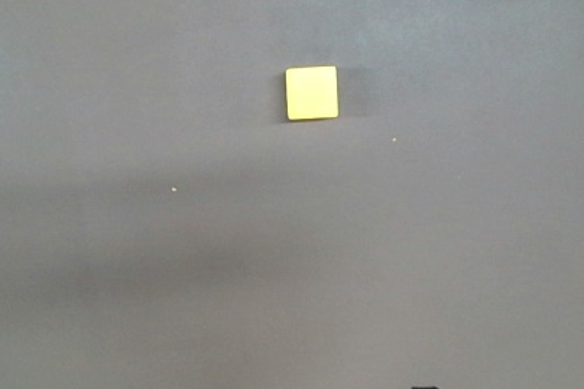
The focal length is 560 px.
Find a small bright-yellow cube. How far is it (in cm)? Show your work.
Position in the image: (311, 86)
Edges: (286, 93), (337, 93)
Size in the image = 337 - 286 = 51 px
Real size ~ 5.1 cm
Depth = focal length * real size / size in the image = 560 * 5.1 / 51 = 56.0 cm
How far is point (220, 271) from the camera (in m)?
0.64
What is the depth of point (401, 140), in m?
0.60
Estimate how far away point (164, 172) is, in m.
0.62
